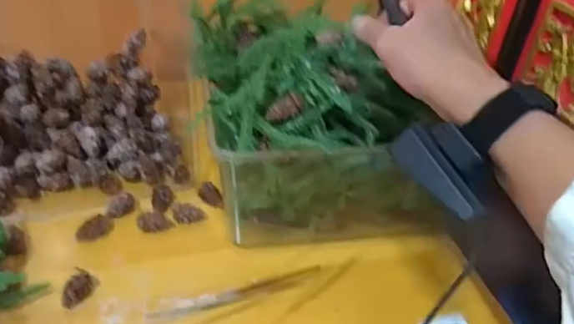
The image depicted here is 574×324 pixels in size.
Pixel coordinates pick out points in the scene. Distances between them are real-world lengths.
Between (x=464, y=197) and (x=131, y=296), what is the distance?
32.7cm

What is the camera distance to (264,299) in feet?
1.600

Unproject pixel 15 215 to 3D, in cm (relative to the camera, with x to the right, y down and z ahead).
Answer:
(-29.3, 5.7, 54.2)

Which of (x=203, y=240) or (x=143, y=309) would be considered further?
(x=203, y=240)

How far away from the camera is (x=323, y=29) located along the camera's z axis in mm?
502

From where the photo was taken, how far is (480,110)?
30.5 cm

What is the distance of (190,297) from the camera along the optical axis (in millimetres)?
482

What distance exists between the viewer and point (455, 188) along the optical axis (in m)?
0.302

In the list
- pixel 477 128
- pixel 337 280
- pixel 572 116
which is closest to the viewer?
pixel 477 128

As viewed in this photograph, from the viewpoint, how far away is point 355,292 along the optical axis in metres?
0.495

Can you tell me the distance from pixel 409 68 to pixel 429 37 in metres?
0.024

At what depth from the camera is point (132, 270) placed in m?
0.501

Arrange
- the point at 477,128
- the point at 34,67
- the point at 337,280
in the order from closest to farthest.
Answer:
the point at 477,128 → the point at 337,280 → the point at 34,67

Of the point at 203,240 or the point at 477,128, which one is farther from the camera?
the point at 203,240

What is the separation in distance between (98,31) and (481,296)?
2.092 ft

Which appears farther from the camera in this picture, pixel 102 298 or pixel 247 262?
pixel 247 262

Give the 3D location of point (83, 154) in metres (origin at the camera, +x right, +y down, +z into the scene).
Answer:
(-0.234, -0.009, 0.578)

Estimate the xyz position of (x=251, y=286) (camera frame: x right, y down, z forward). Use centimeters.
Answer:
(-3.5, 12.3, 50.0)

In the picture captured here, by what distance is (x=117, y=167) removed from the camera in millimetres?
592

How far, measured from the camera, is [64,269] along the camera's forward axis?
1.614ft

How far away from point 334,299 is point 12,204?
36.3 centimetres

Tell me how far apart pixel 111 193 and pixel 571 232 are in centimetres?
46.9

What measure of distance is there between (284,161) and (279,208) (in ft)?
0.266
